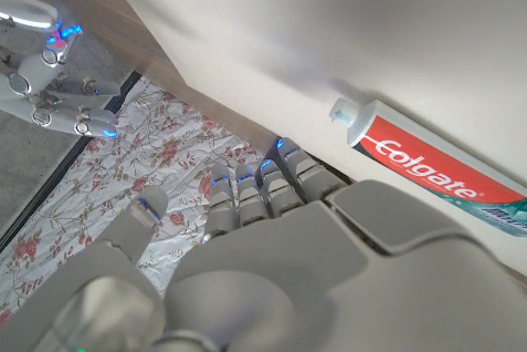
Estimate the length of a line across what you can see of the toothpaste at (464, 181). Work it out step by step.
True size ≈ 3.5 cm
Edge pixels: (452, 203), (477, 159)
Size in the image = √((477 - 452)² + (203 - 159)²) = 51 px
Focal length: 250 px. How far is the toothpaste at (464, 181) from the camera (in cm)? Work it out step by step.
Distance from the camera = focal length · true size / size in the image = 250 · 3.5 / 51 = 17.2 cm
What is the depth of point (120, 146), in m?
0.863
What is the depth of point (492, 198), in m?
0.170
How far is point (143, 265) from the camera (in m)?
0.680
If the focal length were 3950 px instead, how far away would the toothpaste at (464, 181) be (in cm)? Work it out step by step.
Distance from the camera = focal length · true size / size in the image = 3950 · 3.5 / 51 = 271.1 cm
